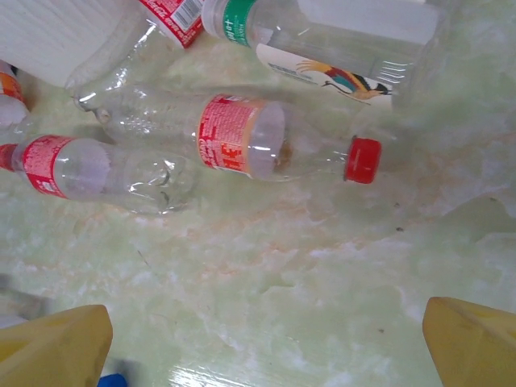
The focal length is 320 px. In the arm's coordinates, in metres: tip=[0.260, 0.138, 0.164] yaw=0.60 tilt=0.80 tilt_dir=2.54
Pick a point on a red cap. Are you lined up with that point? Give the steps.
Red cap: at (360, 168)
Where the gripper would land, going straight down: (339, 300)
Offset right in the image: about 0.027 m
Offset up in the image: about 0.082 m
Image right, in the arm's axes = (cos(yaw), sin(yaw)) = (cos(0.60), sin(0.60)) = (0.825, 0.565)
Image up, in the arm's axes = (-sin(yaw), cos(yaw)) = (-0.565, 0.825)
Move = offset right * image right + offset up * image up = 0.027 * (0.825, 0.565) + 0.082 * (-0.565, 0.825) = (-0.024, 0.083) m
New position = tip + move = (0.260, 0.138) + (-0.024, 0.083) = (0.236, 0.221) m
Distance to move = sqrt((-0.024)^2 + 0.083^2) = 0.086 m
Lined up (within 0.02 m)? 0.086 >= 0.02, so no
